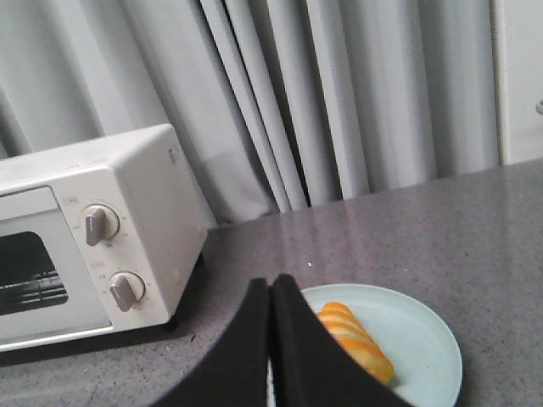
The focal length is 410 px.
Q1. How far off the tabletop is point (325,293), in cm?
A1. 2.1 centimeters

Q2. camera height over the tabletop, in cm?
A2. 27.0 centimeters

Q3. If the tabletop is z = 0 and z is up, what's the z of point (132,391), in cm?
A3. 0.0 centimeters

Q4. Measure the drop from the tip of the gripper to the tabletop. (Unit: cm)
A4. 20.2 centimeters

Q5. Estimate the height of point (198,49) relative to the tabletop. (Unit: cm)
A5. 28.7 centimeters

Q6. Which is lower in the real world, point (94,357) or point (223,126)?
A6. point (94,357)

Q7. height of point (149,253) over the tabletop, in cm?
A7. 10.7 centimeters

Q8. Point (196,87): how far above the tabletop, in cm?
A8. 23.3 centimeters

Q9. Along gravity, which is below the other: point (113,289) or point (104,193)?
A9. point (113,289)

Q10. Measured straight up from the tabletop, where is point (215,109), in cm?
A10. 19.4 centimeters

